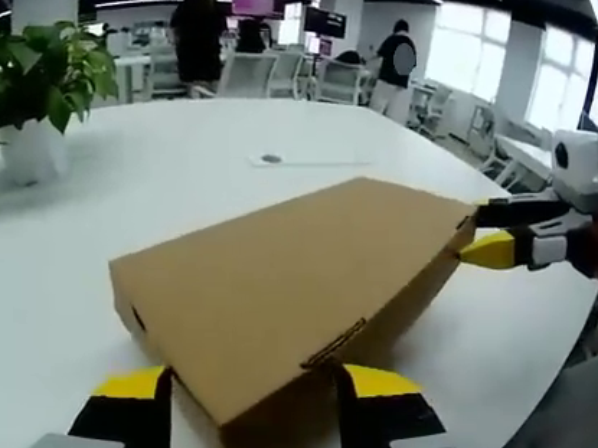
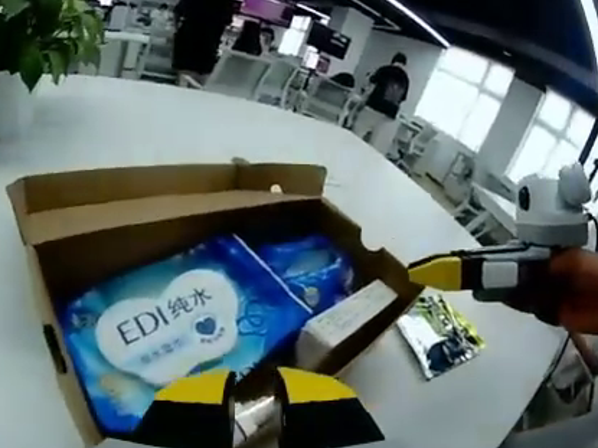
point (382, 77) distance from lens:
3.3 m
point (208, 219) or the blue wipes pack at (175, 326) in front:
the blue wipes pack at (175, 326)
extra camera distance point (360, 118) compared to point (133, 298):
3.5 m
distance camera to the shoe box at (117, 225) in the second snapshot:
0.2 m
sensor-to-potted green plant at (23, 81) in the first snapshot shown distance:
0.3 m
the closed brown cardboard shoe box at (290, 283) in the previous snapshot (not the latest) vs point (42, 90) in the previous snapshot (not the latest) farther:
point (42, 90) in the previous snapshot (not the latest)
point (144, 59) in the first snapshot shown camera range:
2.4 m
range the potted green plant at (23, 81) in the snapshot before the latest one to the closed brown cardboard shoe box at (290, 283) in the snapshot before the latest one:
0.5 m
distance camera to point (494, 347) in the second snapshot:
0.4 m
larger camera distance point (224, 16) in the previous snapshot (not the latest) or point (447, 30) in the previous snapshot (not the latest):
point (447, 30) in the previous snapshot (not the latest)
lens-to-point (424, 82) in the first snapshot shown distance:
4.6 m
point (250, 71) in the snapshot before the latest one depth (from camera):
2.0 m
